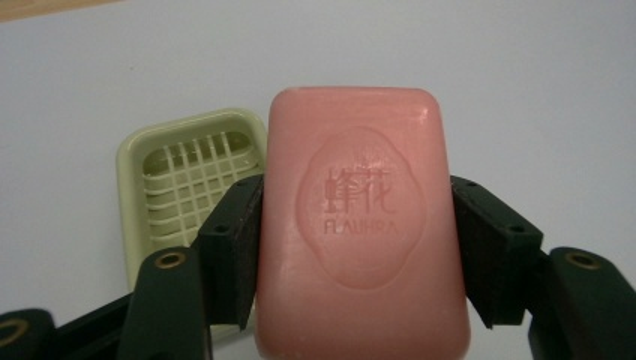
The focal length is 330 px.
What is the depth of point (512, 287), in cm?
6.8
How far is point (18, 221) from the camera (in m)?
0.19
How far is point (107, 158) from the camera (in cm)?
21.3
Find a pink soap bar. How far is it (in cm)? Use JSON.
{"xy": [360, 296], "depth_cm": 7.1}
